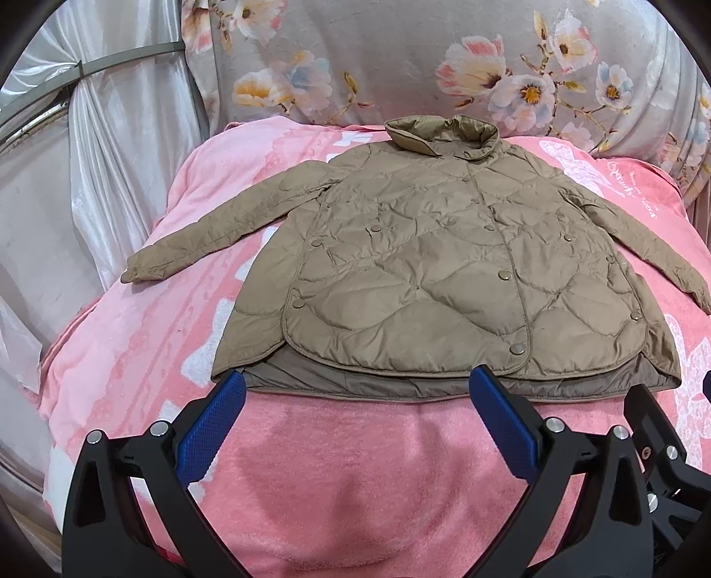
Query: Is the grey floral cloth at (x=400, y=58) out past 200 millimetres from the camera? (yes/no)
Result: Yes.
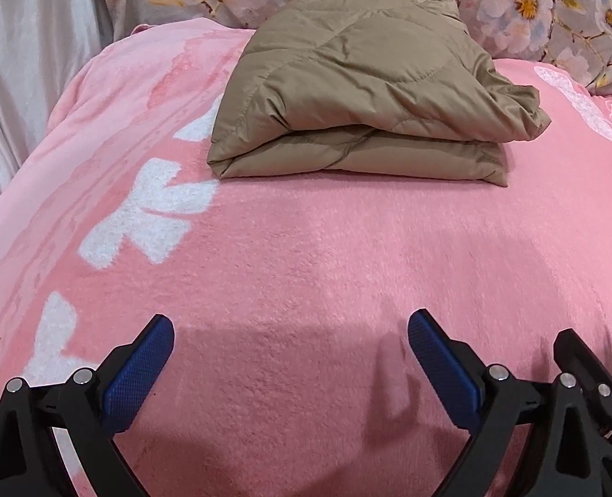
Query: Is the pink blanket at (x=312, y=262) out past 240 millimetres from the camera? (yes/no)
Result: No.
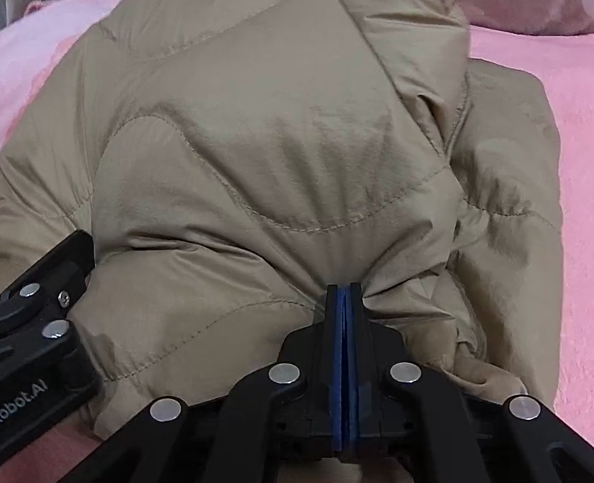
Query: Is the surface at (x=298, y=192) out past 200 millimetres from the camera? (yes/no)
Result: No.
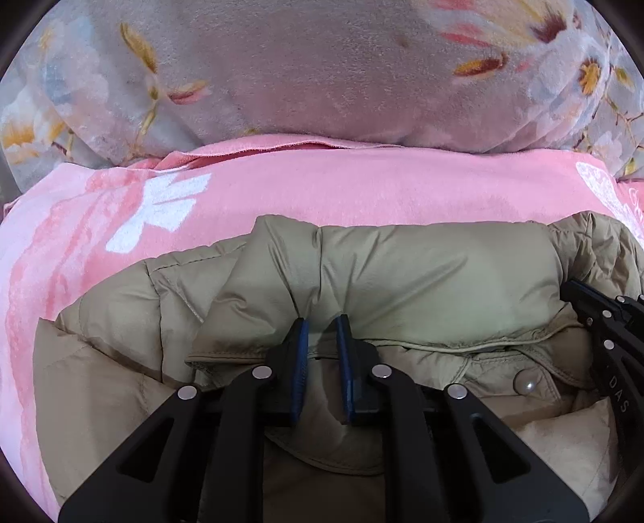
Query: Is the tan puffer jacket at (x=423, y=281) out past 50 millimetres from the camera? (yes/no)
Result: Yes.
